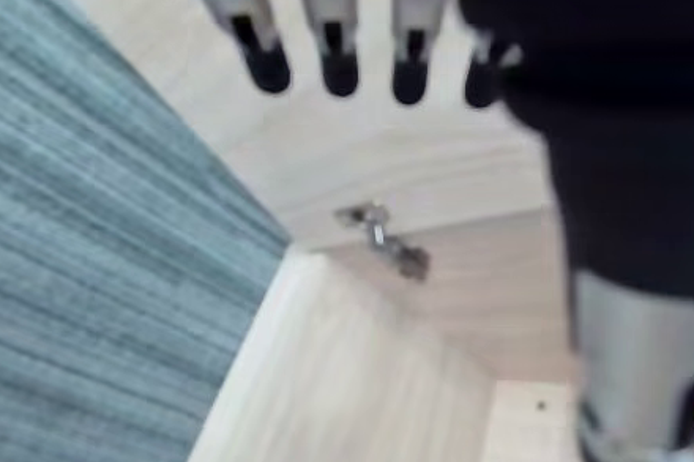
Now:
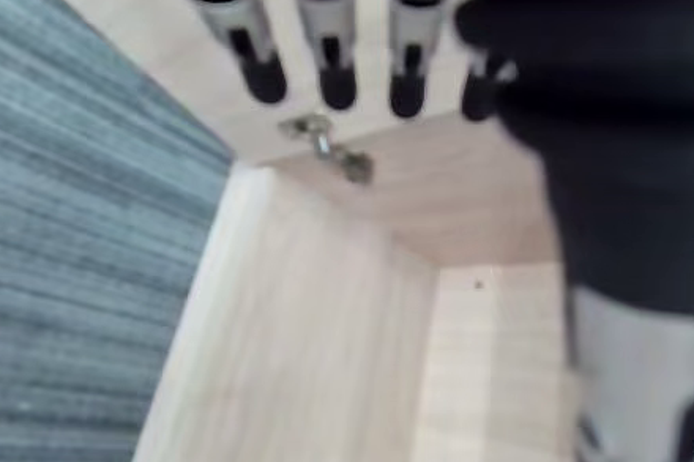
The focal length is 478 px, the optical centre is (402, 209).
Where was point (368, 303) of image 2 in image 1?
[414, 411]
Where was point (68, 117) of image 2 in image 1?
[136, 191]
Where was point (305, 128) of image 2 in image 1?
[361, 218]
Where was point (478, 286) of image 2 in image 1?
[540, 407]
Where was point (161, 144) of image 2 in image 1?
[220, 222]
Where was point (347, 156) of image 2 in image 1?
[403, 250]
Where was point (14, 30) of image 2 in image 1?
[101, 108]
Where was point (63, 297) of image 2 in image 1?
[95, 375]
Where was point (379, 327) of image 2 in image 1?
[424, 441]
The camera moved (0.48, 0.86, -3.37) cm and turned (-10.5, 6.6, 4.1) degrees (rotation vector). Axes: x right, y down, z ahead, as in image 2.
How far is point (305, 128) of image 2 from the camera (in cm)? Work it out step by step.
Match in image 1: (361, 218)
Lens distortion: small
Without the rotation = (361, 218) rotated by (10.5, -6.6, -4.1) degrees = (301, 134)
Parallax in y = 134 - 128 = 6 px, too small to triangulate
Estimated depth: about 43.9 cm
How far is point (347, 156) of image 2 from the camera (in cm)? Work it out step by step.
Match in image 1: (403, 250)
Lens distortion: small
Without the rotation = (403, 250) rotated by (10.5, -6.6, -4.1) degrees = (347, 164)
Parallax in y = 164 - 156 = 8 px, too small to triangulate
Estimated depth: about 46.4 cm
